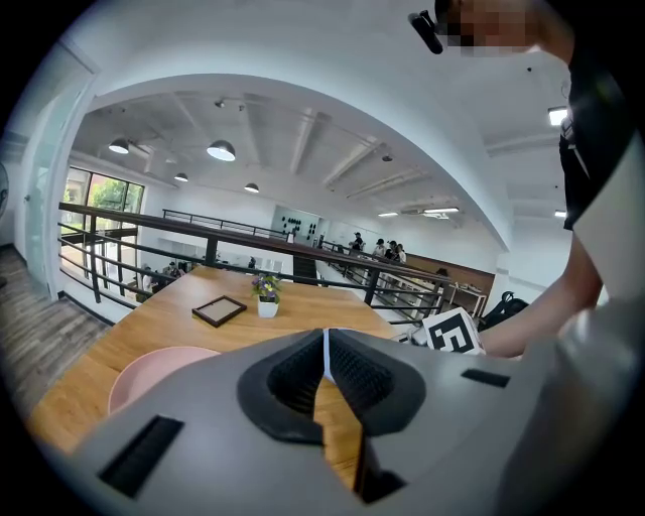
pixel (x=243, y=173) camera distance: 4.56 m
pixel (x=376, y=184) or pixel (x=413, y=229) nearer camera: pixel (x=376, y=184)
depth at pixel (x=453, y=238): 4.24 m
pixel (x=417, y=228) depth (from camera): 5.23 m
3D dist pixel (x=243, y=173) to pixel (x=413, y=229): 6.61 m
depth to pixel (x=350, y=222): 5.97 m
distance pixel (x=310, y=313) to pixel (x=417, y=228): 6.03 m
